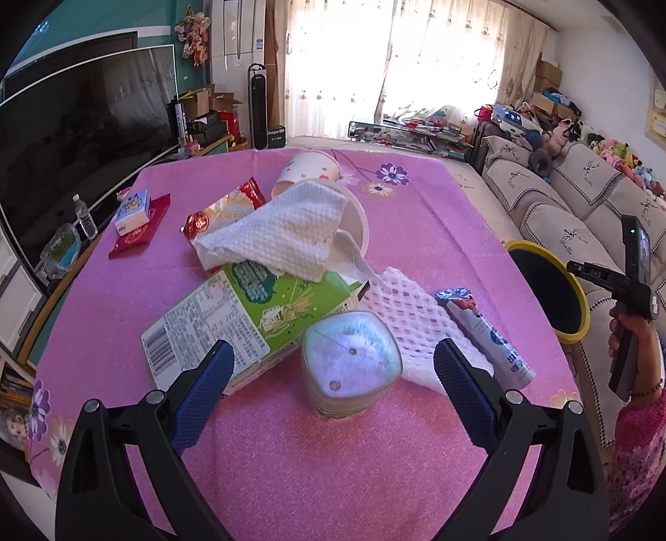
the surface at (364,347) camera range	0.13 meters
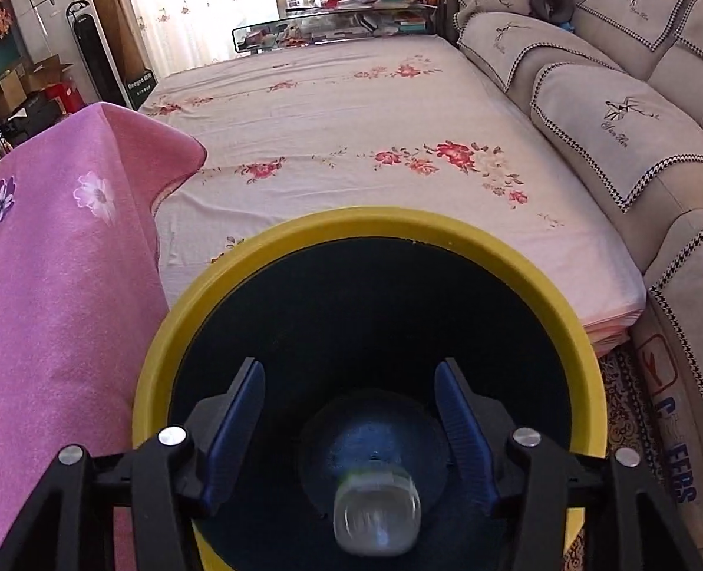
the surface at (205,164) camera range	1.08 meters
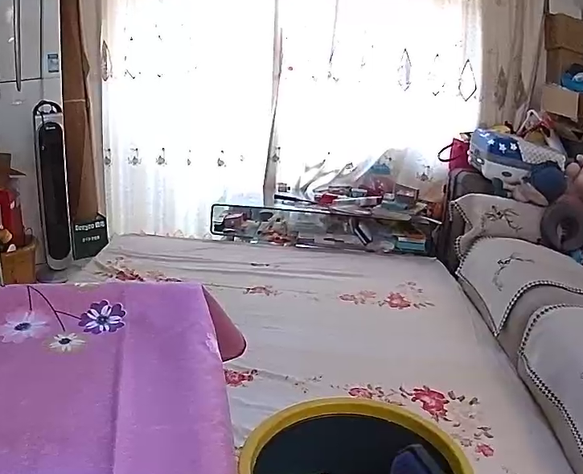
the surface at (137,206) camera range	2.99 meters
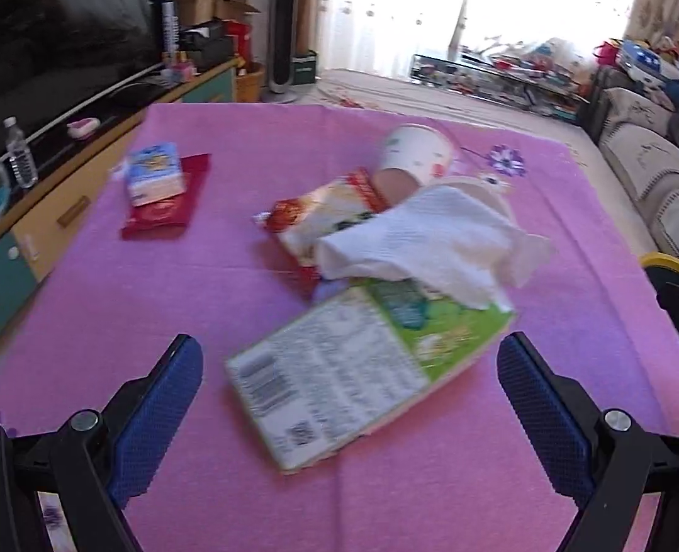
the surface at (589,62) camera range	2.05 meters
